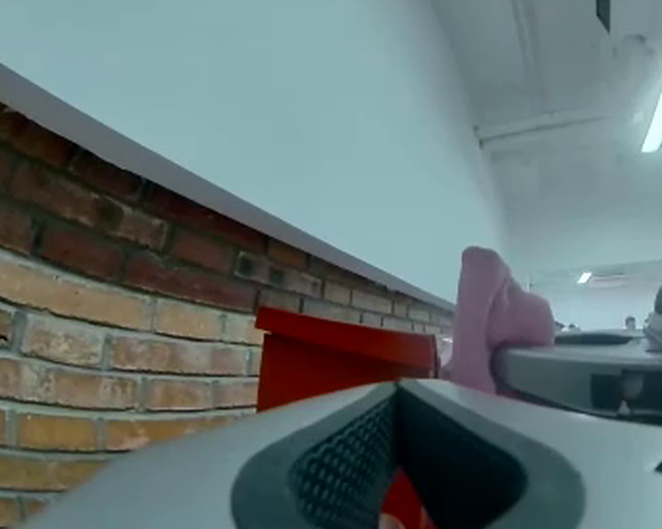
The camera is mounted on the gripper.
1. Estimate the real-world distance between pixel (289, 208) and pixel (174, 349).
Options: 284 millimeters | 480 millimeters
284 millimeters
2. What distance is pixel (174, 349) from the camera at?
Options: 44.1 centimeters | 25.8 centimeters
44.1 centimeters
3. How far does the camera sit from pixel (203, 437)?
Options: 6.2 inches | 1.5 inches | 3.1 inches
3.1 inches
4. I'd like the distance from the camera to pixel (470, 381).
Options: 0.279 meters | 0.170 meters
0.170 meters
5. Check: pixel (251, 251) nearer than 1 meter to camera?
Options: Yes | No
Yes
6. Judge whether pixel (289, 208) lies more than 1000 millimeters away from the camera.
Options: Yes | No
No
